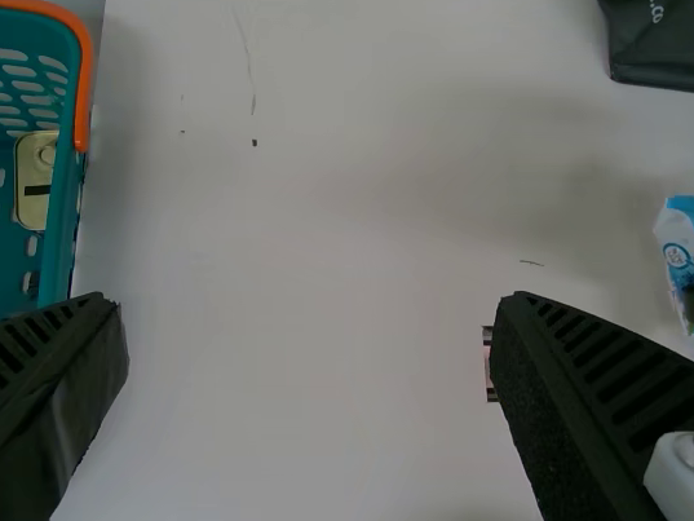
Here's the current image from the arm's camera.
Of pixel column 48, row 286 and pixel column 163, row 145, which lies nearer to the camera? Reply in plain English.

The closer one is pixel column 48, row 286.

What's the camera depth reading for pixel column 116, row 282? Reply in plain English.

I'd estimate 14.6 inches.

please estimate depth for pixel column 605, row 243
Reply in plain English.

Its depth is about 18.0 inches.

